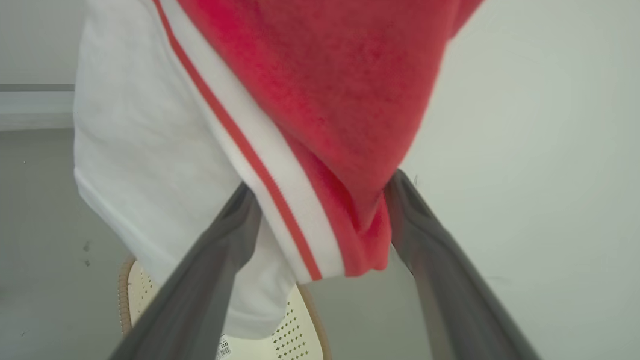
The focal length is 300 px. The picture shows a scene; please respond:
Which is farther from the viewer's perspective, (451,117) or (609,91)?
(451,117)

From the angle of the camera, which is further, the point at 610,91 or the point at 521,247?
the point at 521,247

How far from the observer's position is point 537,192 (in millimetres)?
581

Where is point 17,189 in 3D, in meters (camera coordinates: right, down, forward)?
(-0.595, 0.017, 0.544)

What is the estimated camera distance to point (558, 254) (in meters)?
0.555

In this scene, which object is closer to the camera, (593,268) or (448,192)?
(593,268)

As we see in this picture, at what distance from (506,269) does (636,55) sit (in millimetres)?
431

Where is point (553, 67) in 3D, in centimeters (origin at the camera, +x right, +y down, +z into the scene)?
(42.9, -20.6, 55.6)

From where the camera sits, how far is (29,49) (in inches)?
22.37

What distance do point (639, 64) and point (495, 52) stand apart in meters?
0.232

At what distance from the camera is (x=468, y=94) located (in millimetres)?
678

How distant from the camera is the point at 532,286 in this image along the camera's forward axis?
59.1 cm

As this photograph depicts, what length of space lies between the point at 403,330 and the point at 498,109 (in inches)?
21.88

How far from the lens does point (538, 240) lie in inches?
22.92

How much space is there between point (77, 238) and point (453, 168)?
2.642 feet

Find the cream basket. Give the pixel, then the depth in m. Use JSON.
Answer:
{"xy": [291, 344], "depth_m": 0.491}

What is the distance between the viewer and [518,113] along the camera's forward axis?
1.975ft

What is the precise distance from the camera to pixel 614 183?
0.492m
